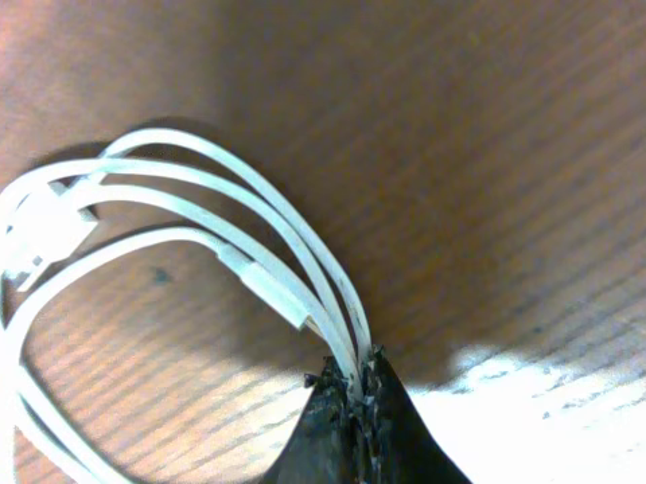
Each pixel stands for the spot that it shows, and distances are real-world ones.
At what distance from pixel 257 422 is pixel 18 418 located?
2.74 inches

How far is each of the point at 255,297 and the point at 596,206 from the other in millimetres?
76

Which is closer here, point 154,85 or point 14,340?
point 154,85

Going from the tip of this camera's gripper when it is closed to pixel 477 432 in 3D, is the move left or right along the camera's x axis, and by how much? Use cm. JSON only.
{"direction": "right", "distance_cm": 3.1}

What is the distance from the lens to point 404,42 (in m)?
0.084

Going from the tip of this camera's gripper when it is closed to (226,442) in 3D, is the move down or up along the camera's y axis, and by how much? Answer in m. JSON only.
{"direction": "down", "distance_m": 0.018}

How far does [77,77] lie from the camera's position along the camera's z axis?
100 mm

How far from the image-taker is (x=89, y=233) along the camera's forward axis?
108 mm

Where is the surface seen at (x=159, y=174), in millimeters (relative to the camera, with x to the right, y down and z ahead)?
(-37, -15, 100)

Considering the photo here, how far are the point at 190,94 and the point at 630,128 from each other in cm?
8.9

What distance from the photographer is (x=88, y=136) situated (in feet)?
0.336

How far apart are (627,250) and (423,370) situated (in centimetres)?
5.0

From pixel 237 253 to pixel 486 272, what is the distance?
5.5 cm

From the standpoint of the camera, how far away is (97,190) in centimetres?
10.4

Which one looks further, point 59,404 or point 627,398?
point 59,404

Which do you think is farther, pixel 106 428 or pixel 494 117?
pixel 106 428

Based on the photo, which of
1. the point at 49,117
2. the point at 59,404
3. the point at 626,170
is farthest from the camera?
the point at 59,404

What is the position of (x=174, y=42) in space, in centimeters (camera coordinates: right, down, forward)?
(-3.1, -4.2, 9.3)

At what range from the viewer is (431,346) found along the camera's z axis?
0.319 ft

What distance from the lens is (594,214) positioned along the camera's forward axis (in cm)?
8.4

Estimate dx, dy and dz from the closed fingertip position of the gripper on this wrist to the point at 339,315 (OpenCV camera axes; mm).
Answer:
(-1, -18, 2)

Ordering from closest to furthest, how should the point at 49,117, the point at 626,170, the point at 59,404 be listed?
1. the point at 626,170
2. the point at 49,117
3. the point at 59,404

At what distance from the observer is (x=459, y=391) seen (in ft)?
0.323

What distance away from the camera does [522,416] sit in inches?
3.81

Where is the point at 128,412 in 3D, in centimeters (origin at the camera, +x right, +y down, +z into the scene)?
(-5.2, 4.6, 11.9)

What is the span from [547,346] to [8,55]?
0.136 m

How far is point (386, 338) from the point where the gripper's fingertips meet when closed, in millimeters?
16
